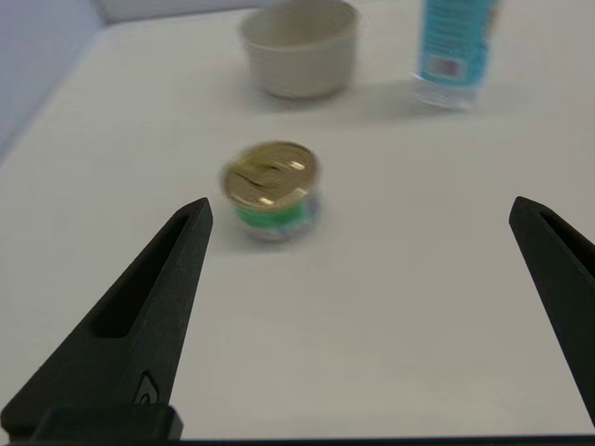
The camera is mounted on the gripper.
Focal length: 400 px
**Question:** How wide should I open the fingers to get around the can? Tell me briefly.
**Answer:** I'd put it at 6.5 cm.

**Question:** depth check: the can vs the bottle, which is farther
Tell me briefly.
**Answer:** The bottle is the more distant one.

